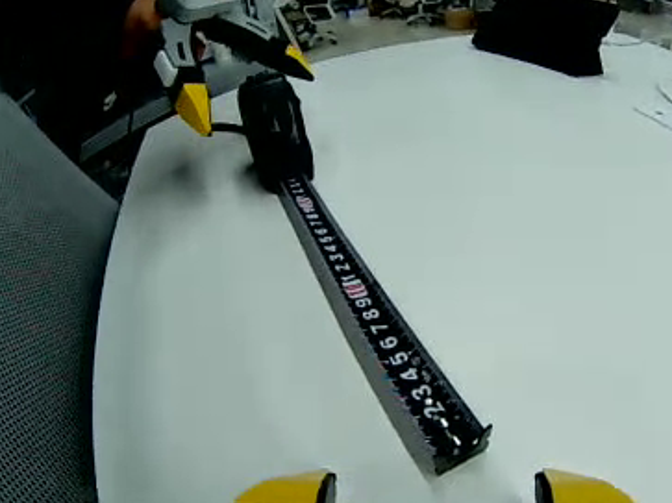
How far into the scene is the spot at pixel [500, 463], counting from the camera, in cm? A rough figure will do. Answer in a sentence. From the viewpoint of this photo, the spot at pixel [500, 463] is 13 cm away.
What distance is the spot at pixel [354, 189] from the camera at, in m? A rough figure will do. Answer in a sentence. The spot at pixel [354, 189] sits 0.30 m from the camera.
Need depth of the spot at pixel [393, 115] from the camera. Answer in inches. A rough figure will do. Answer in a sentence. From the lens, the spot at pixel [393, 115] is about 16 in away.
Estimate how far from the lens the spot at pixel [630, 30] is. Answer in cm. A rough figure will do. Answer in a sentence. Along the camera's viewing axis, the spot at pixel [630, 30] is 343 cm out.
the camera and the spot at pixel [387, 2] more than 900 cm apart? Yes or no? no
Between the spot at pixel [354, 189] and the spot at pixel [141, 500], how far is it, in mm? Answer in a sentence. The distance from the spot at pixel [141, 500] to the spot at pixel [354, 189] is 248 mm.
